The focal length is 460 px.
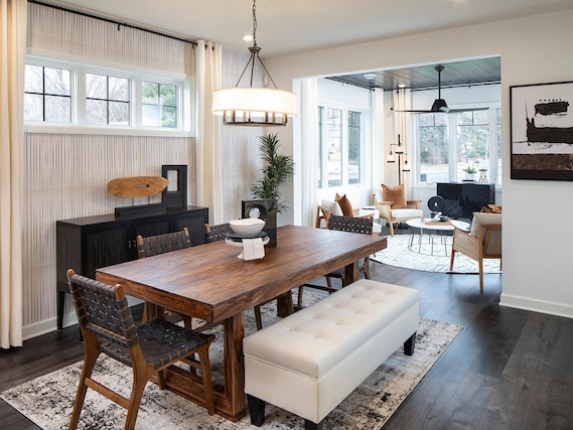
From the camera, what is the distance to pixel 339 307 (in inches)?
114

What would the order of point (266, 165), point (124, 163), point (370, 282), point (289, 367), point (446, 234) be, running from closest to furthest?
point (289, 367)
point (370, 282)
point (124, 163)
point (266, 165)
point (446, 234)

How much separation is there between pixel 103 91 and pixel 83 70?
26cm

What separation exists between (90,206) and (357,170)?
604 centimetres

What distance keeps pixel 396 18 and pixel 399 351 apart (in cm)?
294

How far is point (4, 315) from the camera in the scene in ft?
11.1

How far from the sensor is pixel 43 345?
3512 mm

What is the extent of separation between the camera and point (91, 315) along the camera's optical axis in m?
2.25

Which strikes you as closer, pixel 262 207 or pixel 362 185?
pixel 262 207

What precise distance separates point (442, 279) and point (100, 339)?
409cm

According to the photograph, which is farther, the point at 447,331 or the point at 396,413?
the point at 447,331

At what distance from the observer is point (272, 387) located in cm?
233

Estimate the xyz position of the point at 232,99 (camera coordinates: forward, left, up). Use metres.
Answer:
(2.91, 0.35, 0.74)

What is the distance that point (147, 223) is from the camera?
4032 millimetres

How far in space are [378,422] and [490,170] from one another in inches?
283

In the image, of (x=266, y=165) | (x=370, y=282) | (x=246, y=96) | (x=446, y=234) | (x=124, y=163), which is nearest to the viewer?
(x=246, y=96)

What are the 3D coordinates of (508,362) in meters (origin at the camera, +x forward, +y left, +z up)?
(3.22, -1.55, -1.03)

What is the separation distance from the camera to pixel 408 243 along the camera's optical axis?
7.48 meters

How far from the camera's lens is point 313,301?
4.60 meters

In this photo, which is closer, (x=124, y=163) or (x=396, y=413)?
(x=396, y=413)

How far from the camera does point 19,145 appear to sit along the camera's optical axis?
3.40m

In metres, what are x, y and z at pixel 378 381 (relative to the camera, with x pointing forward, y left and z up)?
(2.93, -0.59, -1.06)

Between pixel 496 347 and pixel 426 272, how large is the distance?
2.22 metres
